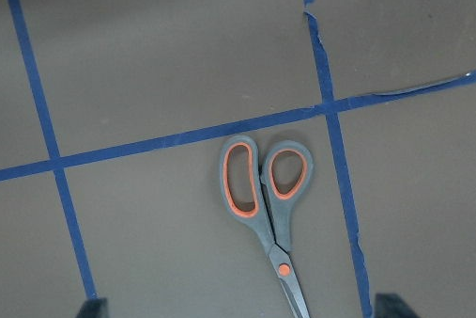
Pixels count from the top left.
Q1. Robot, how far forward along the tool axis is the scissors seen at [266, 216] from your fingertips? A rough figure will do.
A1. The scissors seen at [266, 216]: 20 centimeters.

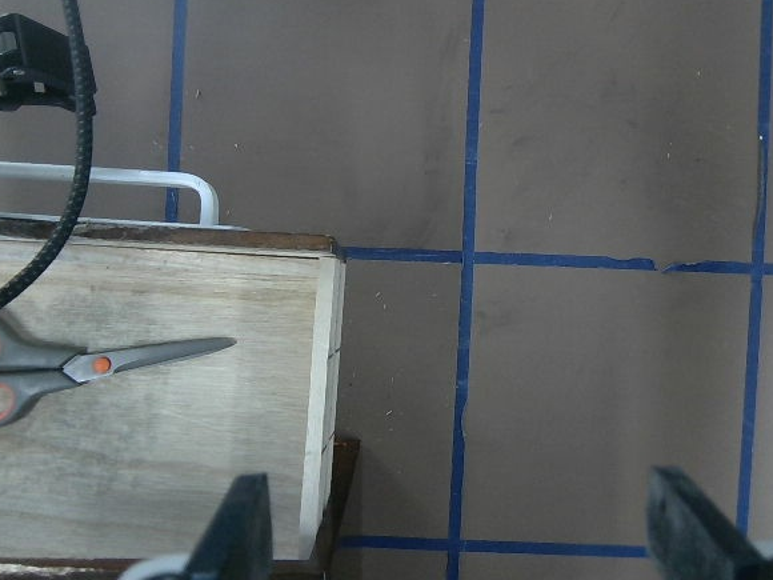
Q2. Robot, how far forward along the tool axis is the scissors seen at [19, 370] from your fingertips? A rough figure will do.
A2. The scissors seen at [19, 370]: 21 centimeters.

